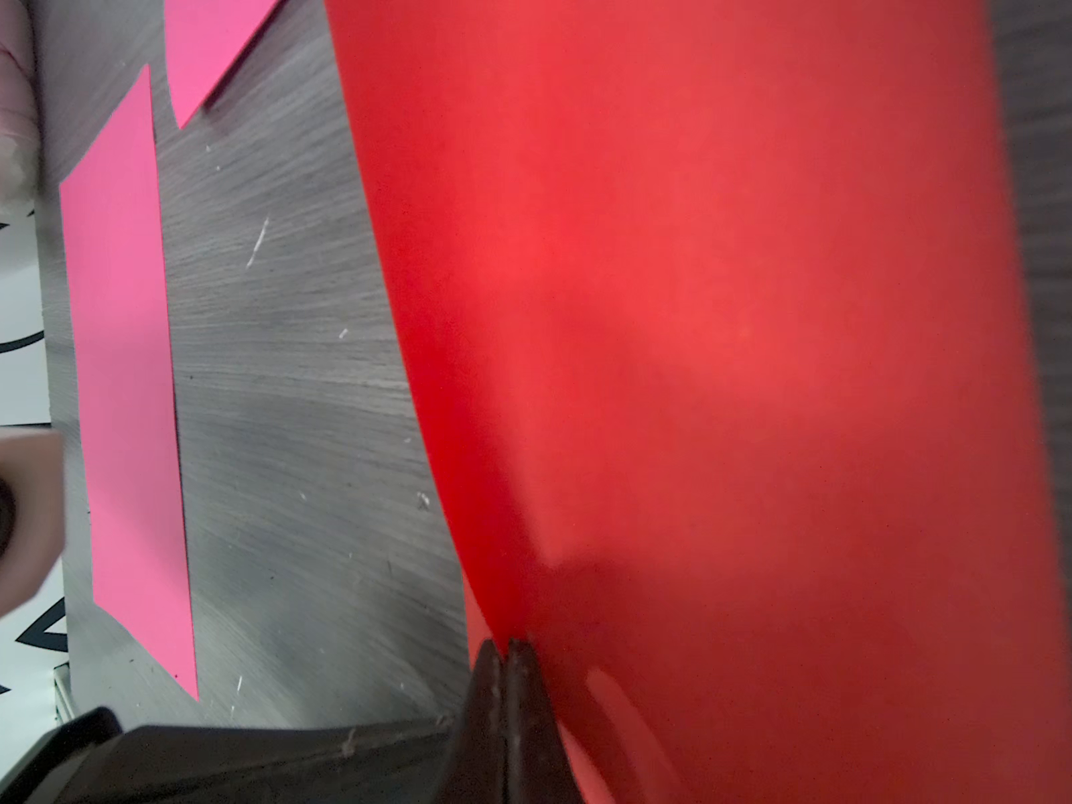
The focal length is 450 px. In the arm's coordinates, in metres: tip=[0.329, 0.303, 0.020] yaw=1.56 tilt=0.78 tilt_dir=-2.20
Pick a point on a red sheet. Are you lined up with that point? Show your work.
Red sheet: pixel (690, 202)
Spot straight below the gripper: (525, 659)
Gap right in the picture ≈ 0.034 m
Gap up in the picture ≈ 0.080 m
Picture right, in the arm's axes = (cos(yaw), sin(yaw)) = (cos(1.56), sin(1.56)) = (0.011, 1.000)
Picture up, in the arm's axes = (-sin(yaw), cos(yaw)) = (-1.000, 0.011)
Move = gap right × picture right + gap up × picture up = 0.034 × (0.011, 1.000) + 0.080 × (-1.000, 0.011) = (-0.080, 0.035) m
New position = tip + move = (0.329, 0.303) + (-0.080, 0.035) = (0.249, 0.338) m
Length of the move = √((-0.080)² + 0.035²) = 0.087 m
Lined up (within 0.02 m)? 0.087 ≥ 0.02, so no
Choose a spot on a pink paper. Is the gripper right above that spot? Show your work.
Pink paper: pixel (109, 193)
Spot straight below the gripper: (525, 659)
Gap right in the picture ≈ -0.292 m
Gap up in the picture ≈ 0.157 m
Picture right, in the arm's axes = (cos(yaw), sin(yaw)) = (cos(1.56), sin(1.56)) = (0.011, 1.000)
Picture up, in the arm's axes = (-sin(yaw), cos(yaw)) = (-1.000, 0.011)
Move = gap right × picture right + gap up × picture up = -0.292 × (0.011, 1.000) + 0.157 × (-1.000, 0.011) = (-0.160, -0.290) m
New position = tip + move = (0.329, 0.303) + (-0.160, -0.290) = (0.169, 0.013) m
Length of the move = √((-0.160)² + (-0.290)²) = 0.331 m
Lined up (within 0.02 m)? 0.331 ≥ 0.02, so no
